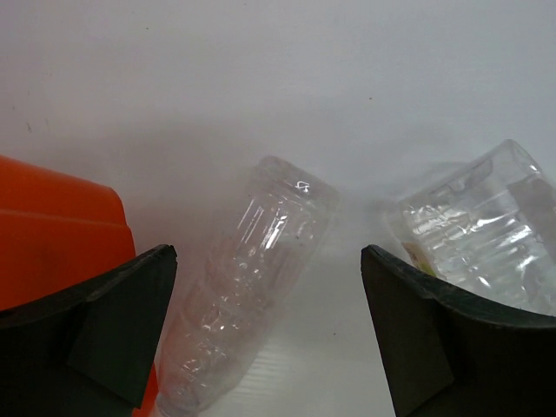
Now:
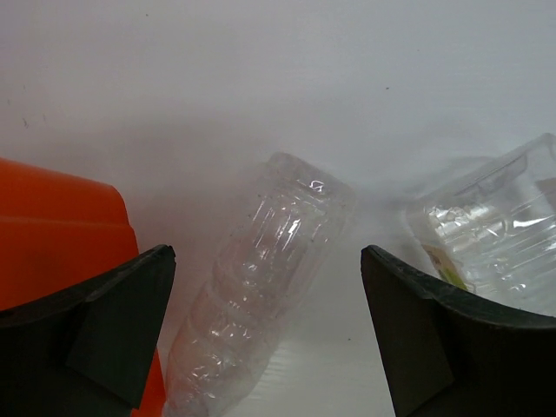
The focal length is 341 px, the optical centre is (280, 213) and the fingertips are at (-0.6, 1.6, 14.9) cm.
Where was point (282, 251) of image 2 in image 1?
[270, 247]
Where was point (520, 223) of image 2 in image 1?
[486, 221]
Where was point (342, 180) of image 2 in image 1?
[327, 182]
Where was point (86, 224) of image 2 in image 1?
[86, 222]
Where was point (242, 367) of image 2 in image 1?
[232, 359]
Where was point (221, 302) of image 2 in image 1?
[213, 296]
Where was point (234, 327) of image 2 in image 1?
[225, 319]
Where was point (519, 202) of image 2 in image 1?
[482, 201]
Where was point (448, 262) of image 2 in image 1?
[423, 257]
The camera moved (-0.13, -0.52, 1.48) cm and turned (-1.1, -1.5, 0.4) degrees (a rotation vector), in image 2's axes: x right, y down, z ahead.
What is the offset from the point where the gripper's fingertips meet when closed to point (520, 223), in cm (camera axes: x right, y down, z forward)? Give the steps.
Same point in image 1: (486, 221)
Lens distortion: small
With the camera's turn undone = (486, 221) rotated by (1.1, 1.5, -0.4) degrees = (498, 213)
Disparity in x = 498 − 520 = -22 px
Pixels from centre = 498 − 280 = 218 px
Depth = (focal length × move right − pixels from centre × move ahead) ÷ disparity = (341 × (-0.13) − 218 × 1.48) ÷ (-22) = (-44.33 − 322.64) ÷ (-22) = -366.97 ÷ (-22) = 16.7 cm
Right of the camera = (x − centre x) × depth ÷ focal length = (520 − 280) × 16.7 ÷ 341 = 11.8 cm
Down from the camera = (y − centre y) × depth ÷ focal length = (223 − 213) × 16.7 ÷ 341 = 0.5 cm
Offset = (right, down, depth) − fingertips = (11.8, 0.5, 16.7) − (-0.6, 1.6, 14.9) = (12.4, -1.1, 1.8) cm
If I closed now, would that point be between the fingertips? no
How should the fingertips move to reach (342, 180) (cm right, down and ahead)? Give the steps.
Same point in image 1: (327, 182)
Lens distortion: small
With the camera's turn undone = (327, 182) rotated by (1.1, 1.5, -0.4) degrees = (336, 175)
Disparity in x = 336 − 342 = -6 px, too small to triangulate
Estimated depth ≈ 24.9 cm
Right of the camera = (x − centre x) × depth ÷ focal length = (342 − 280) × 24.9 ÷ 341 = 4.5 cm
Down from the camera = (y − centre y) × depth ÷ focal length = (180 − 213) × 24.9 ÷ 341 = -2.4 cm
Offset = (right, down, depth) − fingertips = (4.5, -2.4, 24.9) − (-0.6, 1.6, 14.9) = (5.1, -4.0, 10.0) cm
If I closed now, would that point be between the fingertips? no
